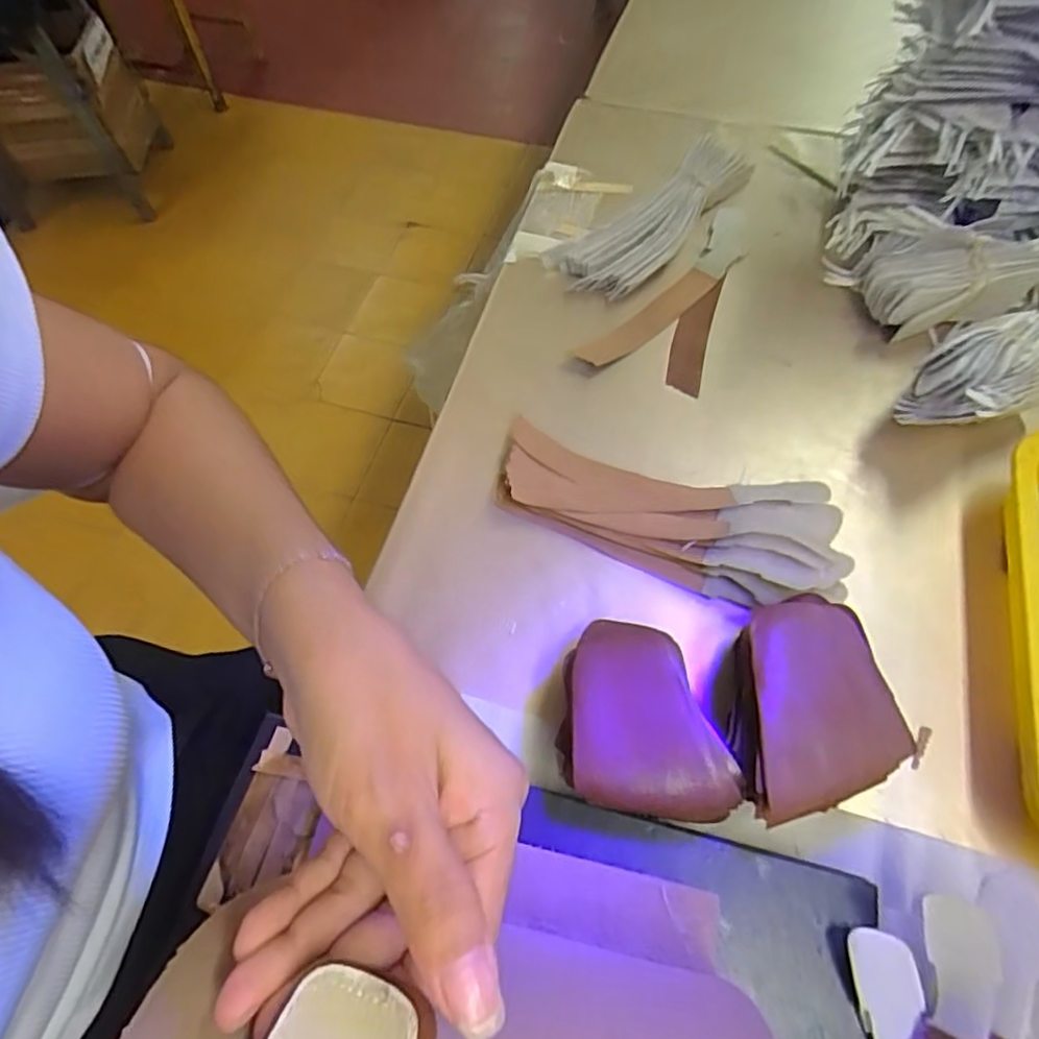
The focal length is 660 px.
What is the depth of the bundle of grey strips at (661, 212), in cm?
54.4
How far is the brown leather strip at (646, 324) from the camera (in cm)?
48.9
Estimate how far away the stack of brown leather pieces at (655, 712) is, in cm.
33.2
